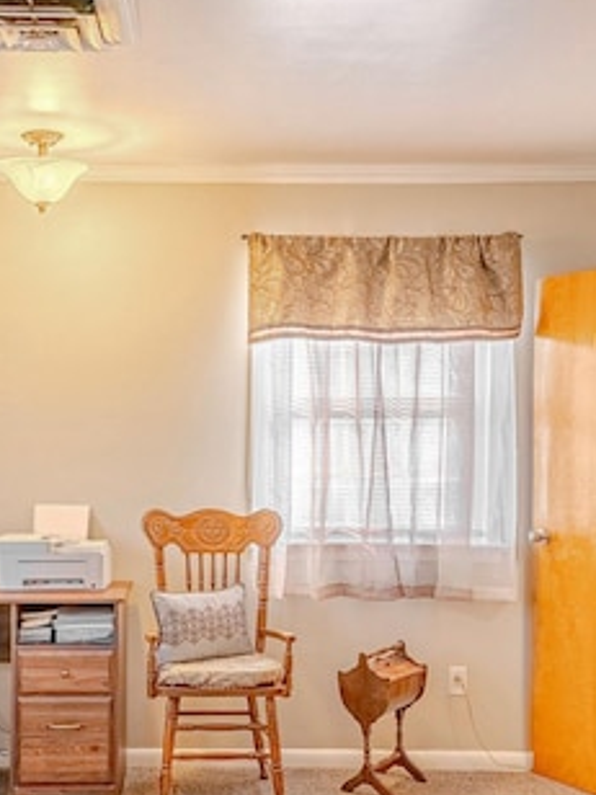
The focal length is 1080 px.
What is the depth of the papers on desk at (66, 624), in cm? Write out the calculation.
Edges: (18, 625), (115, 625)
Actual span ≈ 37.2 cm
Span in the image = 115 - 18 = 97 px
Distance from the camera = focal length × actual span / span in the image = 1080 × 37.2 / 97 = 414.2 cm
